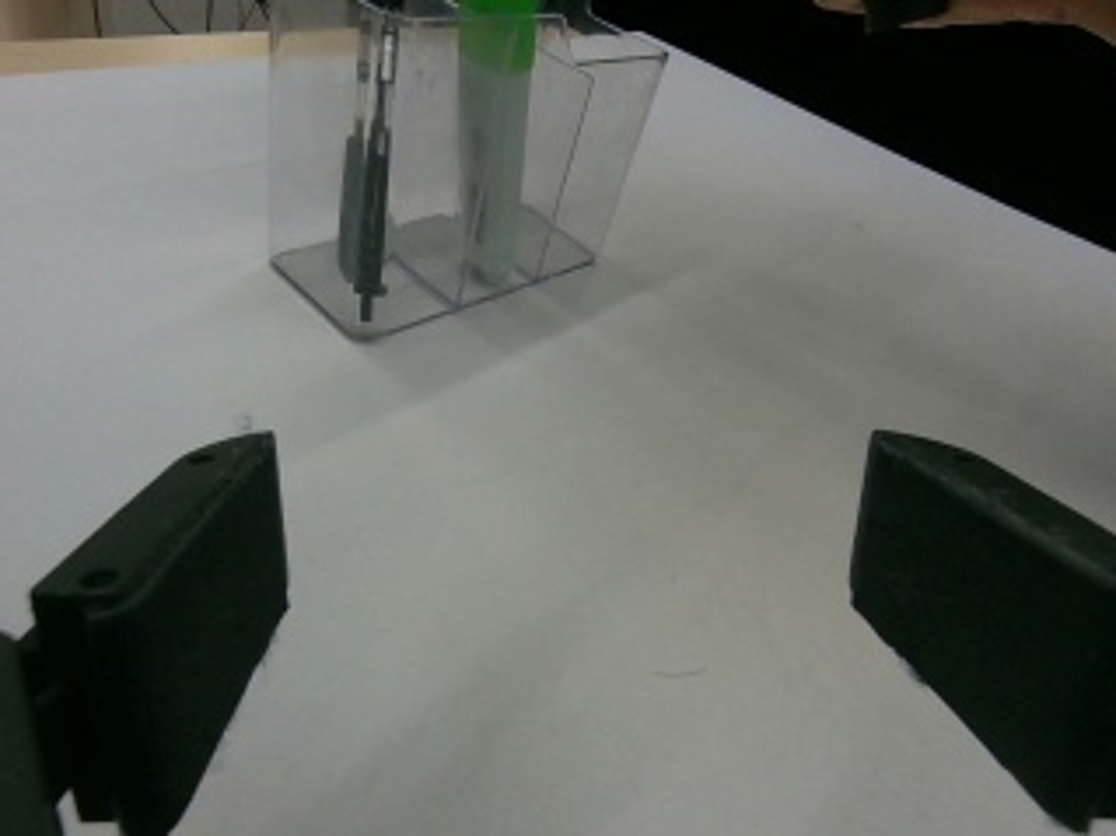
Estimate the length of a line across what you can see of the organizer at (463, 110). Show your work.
True size ≈ 13.1 cm
Opposite edges: (271, 169), (627, 169)
Size in pixels = 627 − 271 = 356 px
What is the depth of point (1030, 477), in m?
0.276
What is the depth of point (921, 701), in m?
0.192
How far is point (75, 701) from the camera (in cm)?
6.5
